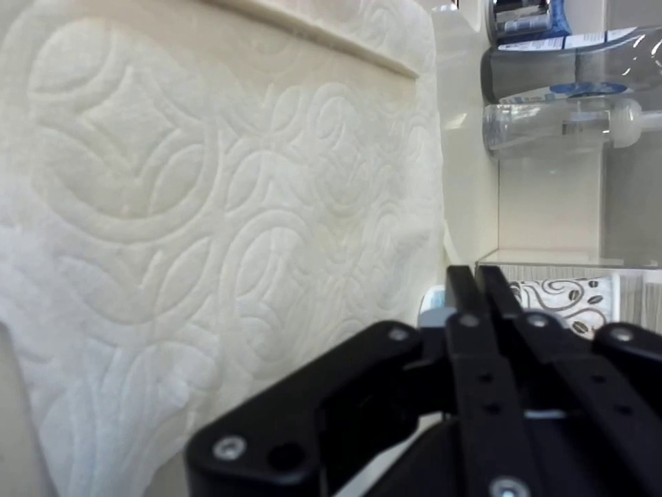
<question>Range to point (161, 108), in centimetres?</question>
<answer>13.0</answer>
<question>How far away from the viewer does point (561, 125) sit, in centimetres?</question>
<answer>44.6</answer>
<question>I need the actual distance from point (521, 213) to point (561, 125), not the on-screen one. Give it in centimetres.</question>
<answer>11.3</answer>
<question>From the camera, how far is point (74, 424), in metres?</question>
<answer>0.110</answer>
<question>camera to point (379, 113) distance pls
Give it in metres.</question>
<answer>0.248</answer>
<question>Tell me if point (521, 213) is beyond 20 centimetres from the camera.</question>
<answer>Yes</answer>
